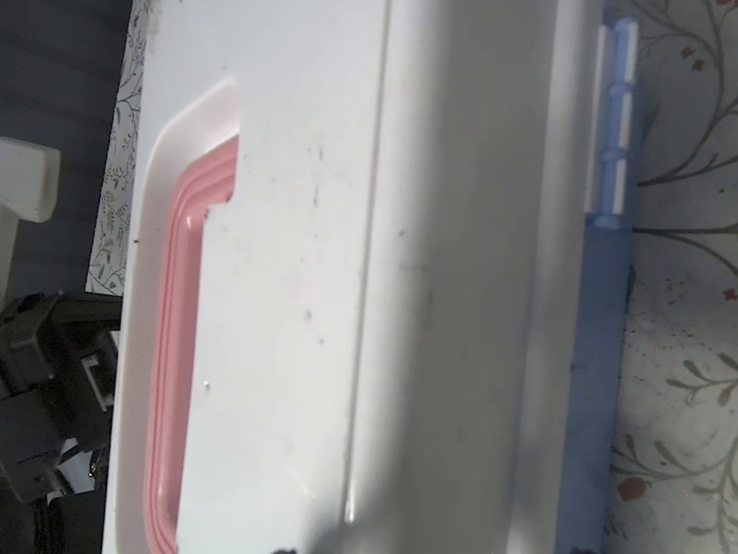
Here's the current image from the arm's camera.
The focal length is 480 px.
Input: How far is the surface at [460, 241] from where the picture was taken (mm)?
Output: I'd say 83 mm.
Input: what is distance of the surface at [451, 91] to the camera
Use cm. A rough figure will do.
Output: 8 cm, roughly.
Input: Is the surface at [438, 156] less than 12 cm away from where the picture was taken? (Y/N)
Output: Y
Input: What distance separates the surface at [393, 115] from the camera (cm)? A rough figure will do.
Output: It's 8 cm away.
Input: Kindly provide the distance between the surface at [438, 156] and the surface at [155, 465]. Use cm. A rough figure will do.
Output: Close to 15 cm.
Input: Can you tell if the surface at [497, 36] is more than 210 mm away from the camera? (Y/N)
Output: N
